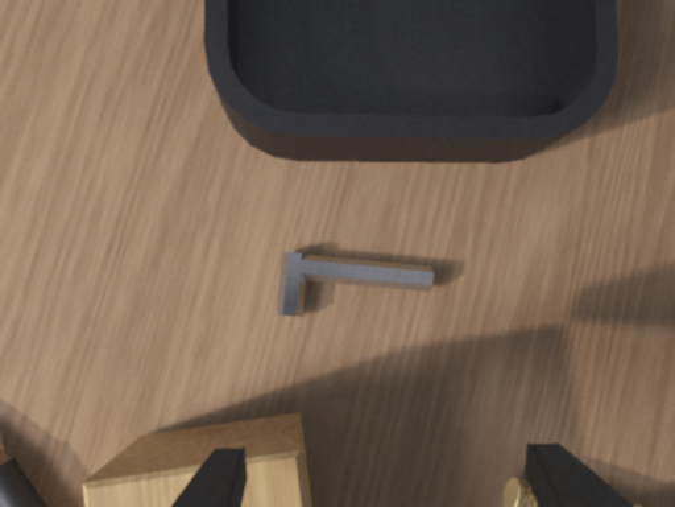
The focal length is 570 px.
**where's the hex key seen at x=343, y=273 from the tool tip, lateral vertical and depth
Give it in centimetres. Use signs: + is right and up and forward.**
-0.9, 2.0, 6.9

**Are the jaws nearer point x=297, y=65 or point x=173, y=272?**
point x=173, y=272

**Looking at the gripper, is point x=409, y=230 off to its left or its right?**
right

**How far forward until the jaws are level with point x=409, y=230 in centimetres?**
8.3

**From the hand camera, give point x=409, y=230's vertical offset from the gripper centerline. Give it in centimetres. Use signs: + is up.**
3.1

